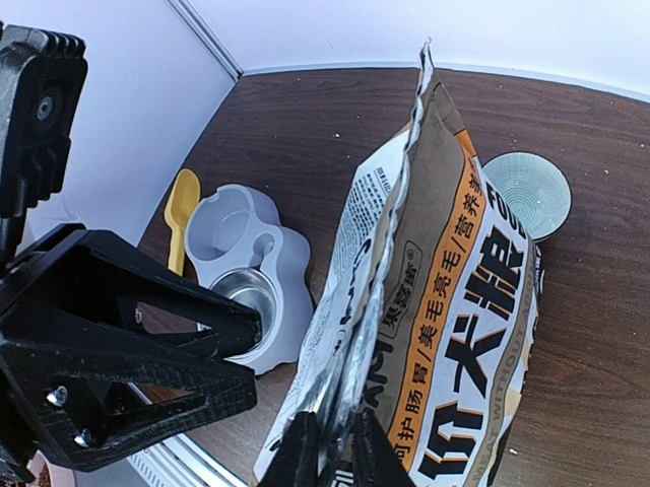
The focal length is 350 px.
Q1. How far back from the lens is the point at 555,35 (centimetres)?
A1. 37.9

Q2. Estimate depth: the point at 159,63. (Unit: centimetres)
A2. 63.5

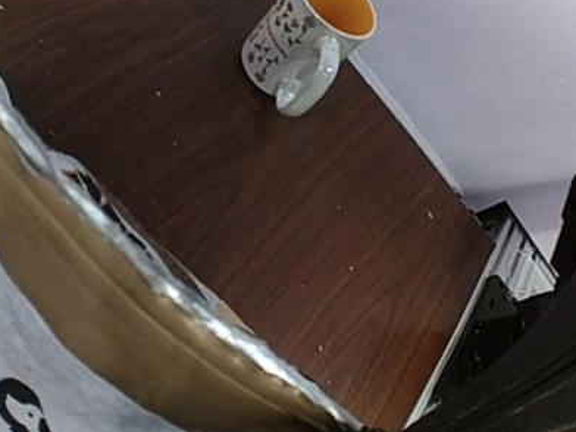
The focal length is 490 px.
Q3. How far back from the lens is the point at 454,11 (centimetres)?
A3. 53.2

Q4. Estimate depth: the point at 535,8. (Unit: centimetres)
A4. 47.3

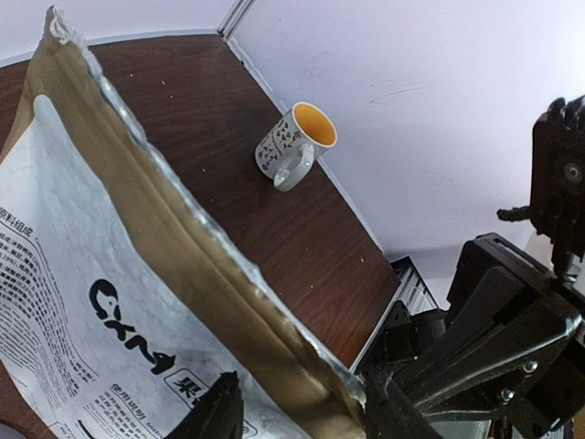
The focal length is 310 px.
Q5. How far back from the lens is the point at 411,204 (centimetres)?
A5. 61.4

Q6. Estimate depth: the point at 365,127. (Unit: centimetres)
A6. 59.5

